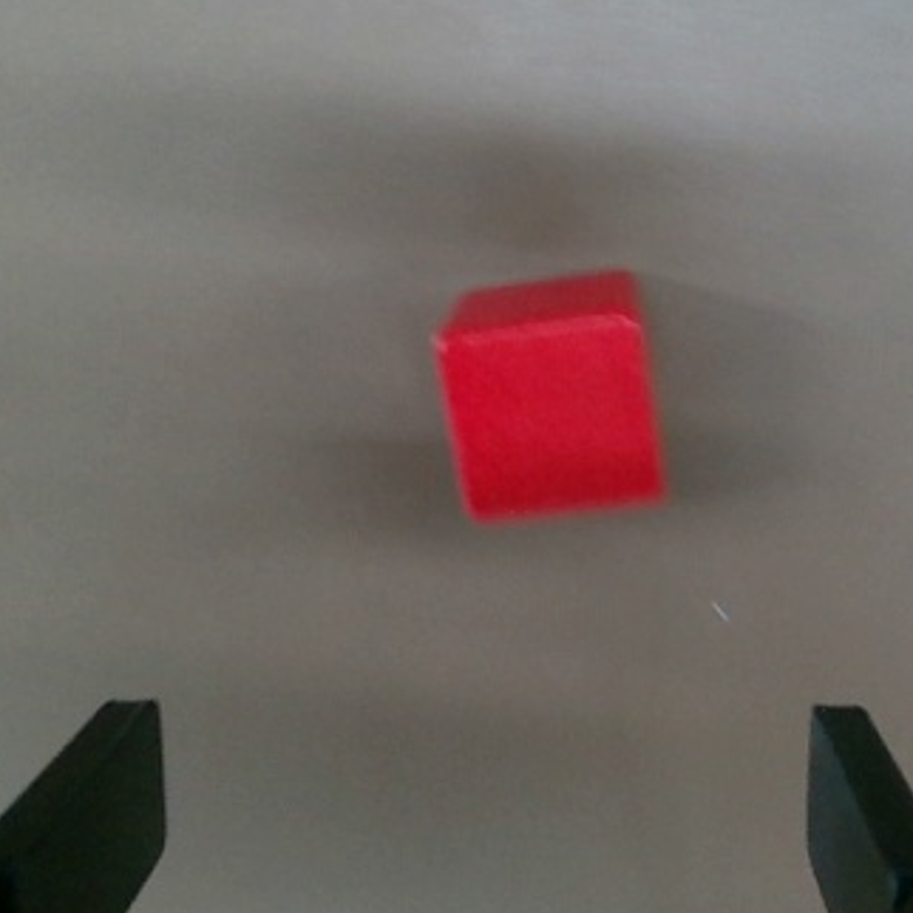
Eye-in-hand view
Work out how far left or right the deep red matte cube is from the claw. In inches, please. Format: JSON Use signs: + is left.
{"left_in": -0.3}
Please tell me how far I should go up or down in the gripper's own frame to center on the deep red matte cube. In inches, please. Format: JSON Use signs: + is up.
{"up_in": 1.7}
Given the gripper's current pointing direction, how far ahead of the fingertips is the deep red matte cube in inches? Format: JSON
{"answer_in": 3.7}
